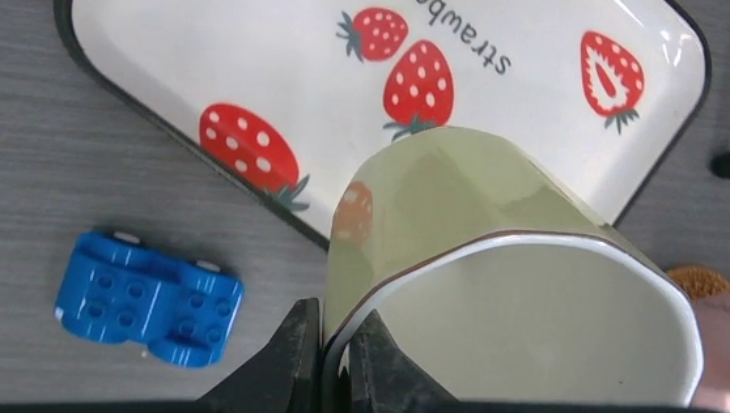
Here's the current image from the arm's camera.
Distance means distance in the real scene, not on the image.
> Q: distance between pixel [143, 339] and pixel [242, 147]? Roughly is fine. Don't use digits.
Twelve centimetres.
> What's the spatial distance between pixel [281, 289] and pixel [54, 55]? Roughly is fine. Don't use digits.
Nineteen centimetres.
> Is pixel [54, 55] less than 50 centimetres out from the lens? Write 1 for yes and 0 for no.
1
